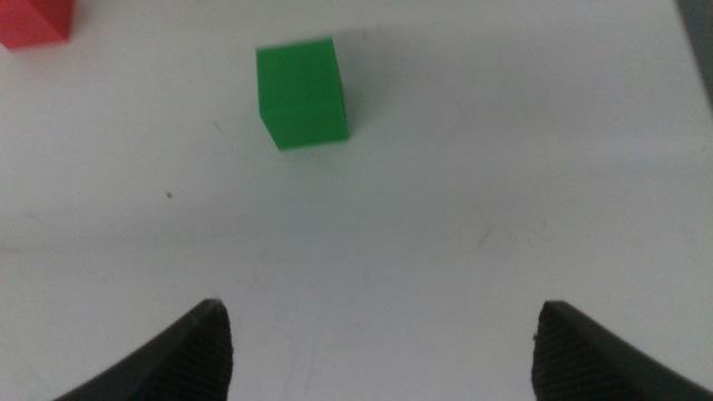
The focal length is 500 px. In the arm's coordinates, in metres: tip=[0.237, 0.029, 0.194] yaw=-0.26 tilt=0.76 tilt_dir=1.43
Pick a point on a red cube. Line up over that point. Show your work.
Red cube: at (36, 22)
Spot straight below the gripper: (405, 380)
Offset right in the picture: about -0.271 m
Offset up in the picture: about 0.256 m
Picture right, in the arm's axes = (cos(yaw), sin(yaw)) = (cos(-0.26), sin(-0.26)) = (0.966, -0.257)
Picture up, in the arm's axes = (-sin(yaw), cos(yaw)) = (0.257, 0.966)
Move = offset right * picture right + offset up * picture up = -0.271 * (0.966, -0.257) + 0.256 * (0.257, 0.966) = (-0.196, 0.317) m
New position = tip + move = (0.237, 0.029) + (-0.196, 0.317) = (0.041, 0.346) m
Length of the move = sqrt((-0.196)^2 + 0.317^2) = 0.373 m
Lined up already (within 0.02 m)? 0.373 >= 0.02, so no
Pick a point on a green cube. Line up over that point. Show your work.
Green cube: at (301, 94)
Spot straight below the gripper: (405, 380)
Offset right in the picture: about -0.058 m
Offset up in the picture: about 0.168 m
Picture right, in the arm's axes = (cos(yaw), sin(yaw)) = (cos(-0.26), sin(-0.26)) = (0.966, -0.257)
Picture up, in the arm's axes = (-sin(yaw), cos(yaw)) = (0.257, 0.966)
Move = offset right * picture right + offset up * picture up = -0.058 * (0.966, -0.257) + 0.168 * (0.257, 0.966) = (-0.013, 0.177) m
New position = tip + move = (0.237, 0.029) + (-0.013, 0.177) = (0.224, 0.206) m
Length of the move = sqrt((-0.013)^2 + 0.177^2) = 0.177 m
Lined up already (within 0.02 m)? 0.177 >= 0.02, so no
